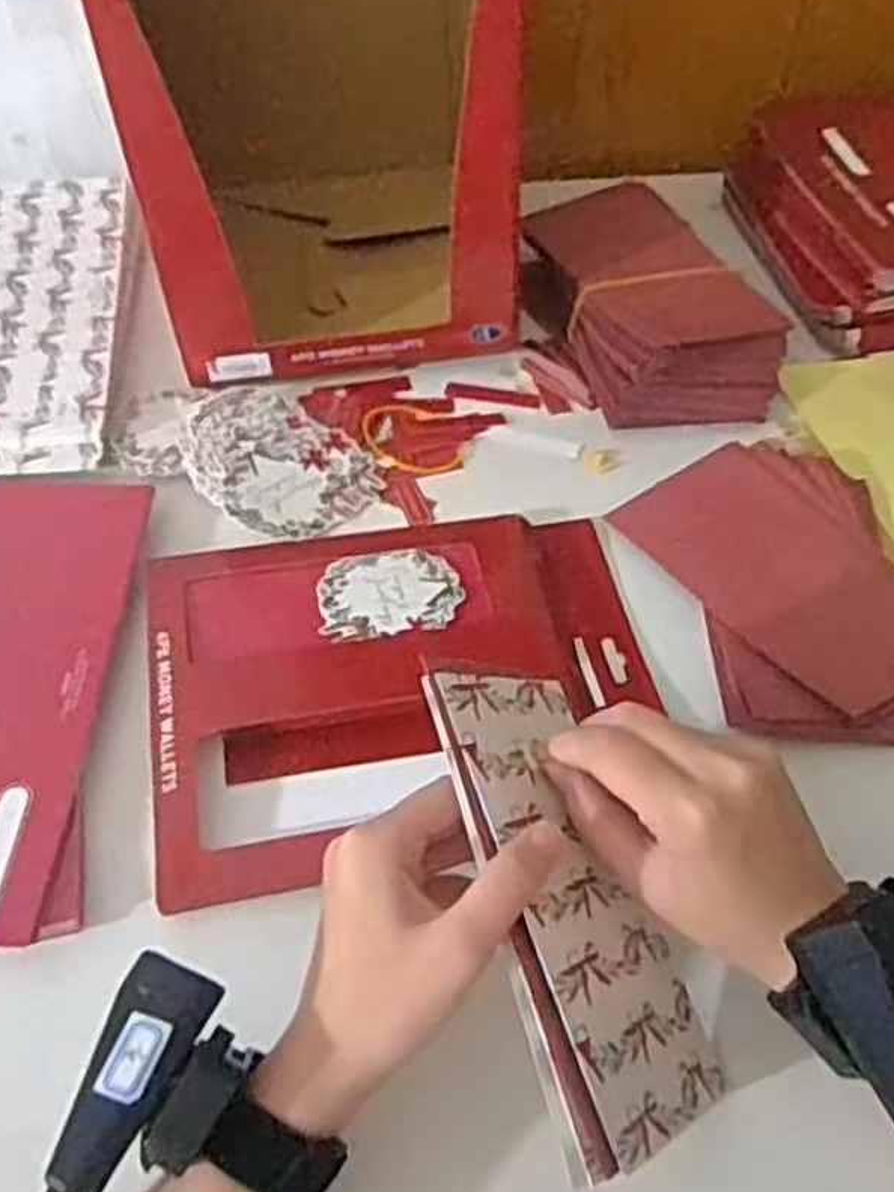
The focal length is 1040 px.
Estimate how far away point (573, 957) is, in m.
0.369
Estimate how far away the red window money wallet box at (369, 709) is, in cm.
49.7
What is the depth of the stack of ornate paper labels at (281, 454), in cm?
58.2
